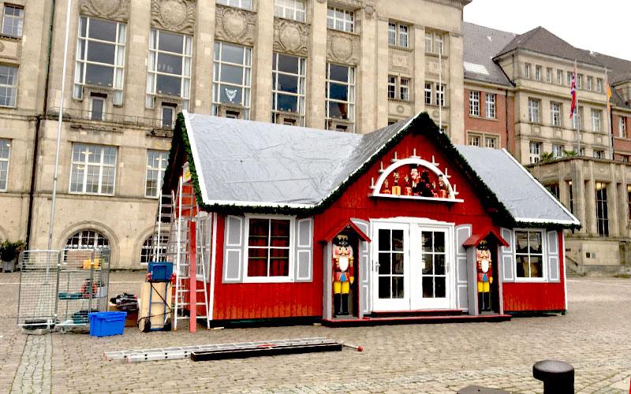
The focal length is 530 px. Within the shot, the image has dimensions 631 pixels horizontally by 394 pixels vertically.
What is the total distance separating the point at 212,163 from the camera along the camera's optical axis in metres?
13.7

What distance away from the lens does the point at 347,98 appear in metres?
40.7

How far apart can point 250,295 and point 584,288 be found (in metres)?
21.4

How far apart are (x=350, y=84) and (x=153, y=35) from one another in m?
14.7

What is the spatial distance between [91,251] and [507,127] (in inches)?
1780

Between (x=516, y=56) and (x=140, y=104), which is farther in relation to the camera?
(x=516, y=56)

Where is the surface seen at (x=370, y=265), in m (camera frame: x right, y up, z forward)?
(1.46, -1.82, 14.20)

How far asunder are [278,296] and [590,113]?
51.0 m

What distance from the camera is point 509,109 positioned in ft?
164

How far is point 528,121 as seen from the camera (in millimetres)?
49969

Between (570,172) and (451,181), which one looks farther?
(570,172)

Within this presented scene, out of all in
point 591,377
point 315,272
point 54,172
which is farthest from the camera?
point 54,172

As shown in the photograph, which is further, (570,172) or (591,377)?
(570,172)

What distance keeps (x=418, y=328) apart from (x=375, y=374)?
19.5 feet

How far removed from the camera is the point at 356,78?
134ft

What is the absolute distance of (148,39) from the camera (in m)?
34.1

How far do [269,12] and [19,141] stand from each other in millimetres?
18366

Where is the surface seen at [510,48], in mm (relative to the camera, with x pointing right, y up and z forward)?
(19511, 14860, 53156)

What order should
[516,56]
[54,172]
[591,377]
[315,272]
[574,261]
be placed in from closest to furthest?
[591,377], [315,272], [54,172], [574,261], [516,56]

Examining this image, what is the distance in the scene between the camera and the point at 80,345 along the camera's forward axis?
9930 millimetres

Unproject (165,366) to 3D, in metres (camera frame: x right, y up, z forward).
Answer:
(-2.26, -2.55, 7.99)

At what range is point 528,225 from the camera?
16078 millimetres

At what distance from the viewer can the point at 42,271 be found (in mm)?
19781
